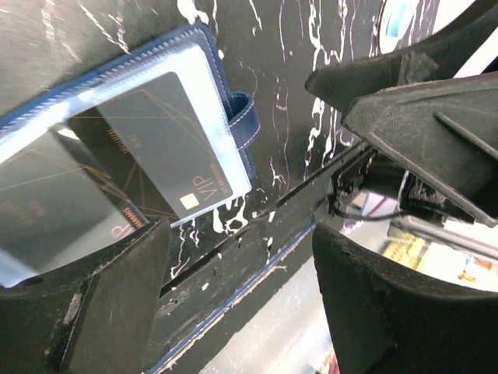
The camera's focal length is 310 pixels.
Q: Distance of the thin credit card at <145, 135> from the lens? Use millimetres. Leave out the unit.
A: 150
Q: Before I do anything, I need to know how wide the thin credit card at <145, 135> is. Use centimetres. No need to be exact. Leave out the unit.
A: 5
